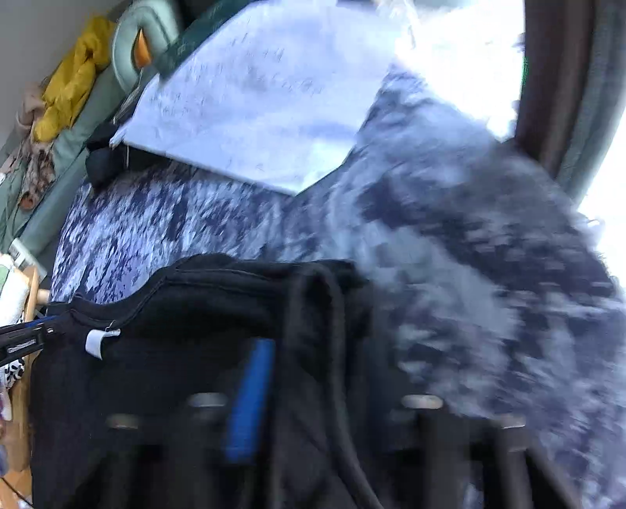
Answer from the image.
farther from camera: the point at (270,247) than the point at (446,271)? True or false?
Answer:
True
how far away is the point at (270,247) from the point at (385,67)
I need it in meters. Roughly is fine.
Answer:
0.18 meters
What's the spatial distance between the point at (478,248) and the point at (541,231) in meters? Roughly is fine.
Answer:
0.05 meters
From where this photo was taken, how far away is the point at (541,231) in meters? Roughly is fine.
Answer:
0.14 meters
